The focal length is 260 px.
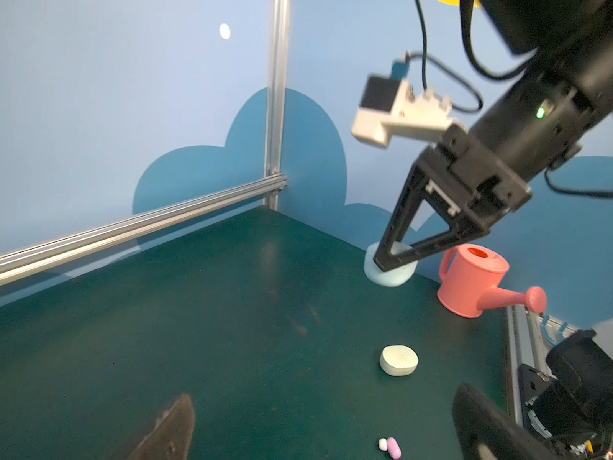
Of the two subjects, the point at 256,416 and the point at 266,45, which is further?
the point at 266,45

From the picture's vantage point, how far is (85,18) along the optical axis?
0.397 m

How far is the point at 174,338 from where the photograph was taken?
1.279ft

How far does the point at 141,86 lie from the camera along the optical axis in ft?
1.555

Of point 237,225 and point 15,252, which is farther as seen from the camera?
point 237,225

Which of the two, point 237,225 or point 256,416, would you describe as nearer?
point 256,416

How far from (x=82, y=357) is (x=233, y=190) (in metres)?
0.417

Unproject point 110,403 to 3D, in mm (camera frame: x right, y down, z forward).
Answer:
(-234, 195, 305)

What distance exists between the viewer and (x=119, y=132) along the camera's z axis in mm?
469

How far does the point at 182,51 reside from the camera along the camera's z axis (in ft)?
1.672

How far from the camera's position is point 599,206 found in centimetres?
44.7

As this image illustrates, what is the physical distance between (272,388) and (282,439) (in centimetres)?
6.2

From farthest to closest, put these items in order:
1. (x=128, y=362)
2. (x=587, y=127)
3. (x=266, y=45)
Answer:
(x=266, y=45) → (x=128, y=362) → (x=587, y=127)

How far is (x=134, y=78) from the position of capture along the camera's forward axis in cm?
46.3

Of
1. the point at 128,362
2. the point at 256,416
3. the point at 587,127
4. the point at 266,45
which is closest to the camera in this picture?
the point at 587,127

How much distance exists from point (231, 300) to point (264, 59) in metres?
0.538

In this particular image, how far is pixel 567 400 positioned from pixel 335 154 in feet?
1.967

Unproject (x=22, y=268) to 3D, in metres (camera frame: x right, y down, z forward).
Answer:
(-0.401, 0.052, 0.381)

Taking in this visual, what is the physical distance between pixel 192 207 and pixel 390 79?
19.15 inches

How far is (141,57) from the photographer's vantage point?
462mm

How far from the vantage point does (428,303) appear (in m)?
0.541

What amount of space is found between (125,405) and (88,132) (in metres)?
0.385

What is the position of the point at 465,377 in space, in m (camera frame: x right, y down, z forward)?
(0.264, 0.229, 0.399)
